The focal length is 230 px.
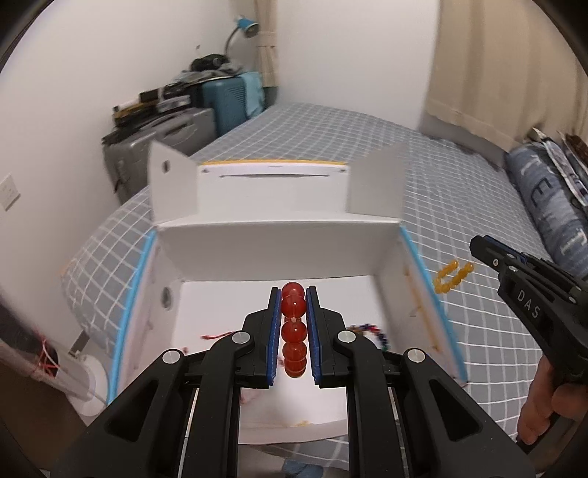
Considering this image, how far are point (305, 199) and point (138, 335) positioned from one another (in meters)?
0.416

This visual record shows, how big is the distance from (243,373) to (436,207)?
2.295 feet

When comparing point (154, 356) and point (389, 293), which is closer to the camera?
point (154, 356)

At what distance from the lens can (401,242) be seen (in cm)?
28.6

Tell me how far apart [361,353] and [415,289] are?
0.757ft

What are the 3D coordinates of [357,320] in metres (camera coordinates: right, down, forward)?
(0.098, 0.118, 0.313)

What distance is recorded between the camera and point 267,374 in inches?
2.39

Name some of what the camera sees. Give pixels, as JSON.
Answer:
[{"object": "multicolour bead strand", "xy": [372, 330]}, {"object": "red bead bracelet", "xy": [294, 331]}]

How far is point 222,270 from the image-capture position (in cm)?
32.8

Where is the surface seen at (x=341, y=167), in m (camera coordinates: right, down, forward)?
(0.116, -0.170, 0.498)

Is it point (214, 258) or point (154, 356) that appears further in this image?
point (214, 258)

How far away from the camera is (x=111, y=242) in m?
0.373

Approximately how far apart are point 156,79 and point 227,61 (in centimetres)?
36.9

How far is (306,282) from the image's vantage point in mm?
356

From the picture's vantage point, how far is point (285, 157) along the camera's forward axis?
72.8 cm

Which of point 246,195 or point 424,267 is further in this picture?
point 246,195

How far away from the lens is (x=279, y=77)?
1.052m

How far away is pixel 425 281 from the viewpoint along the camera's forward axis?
9.04 inches
